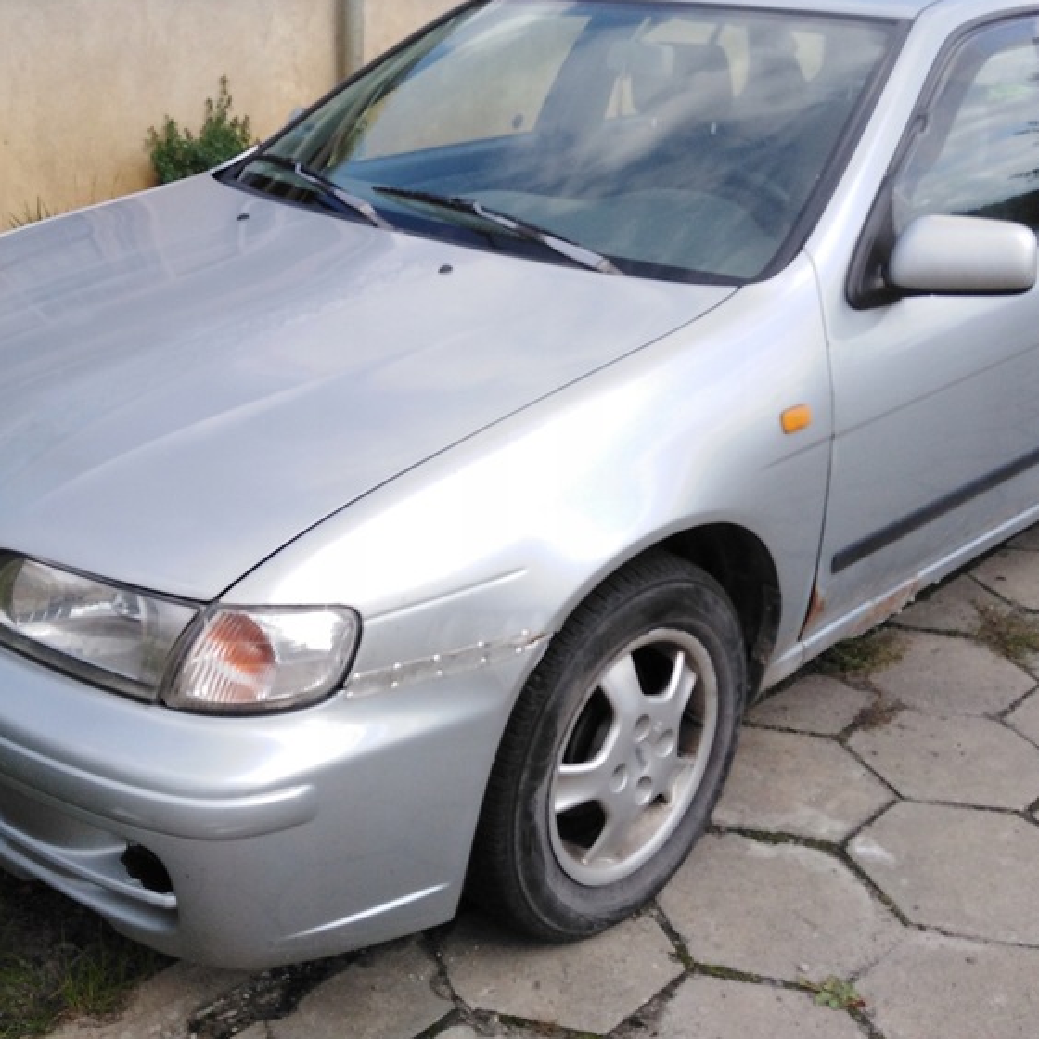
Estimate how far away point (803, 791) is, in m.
2.859
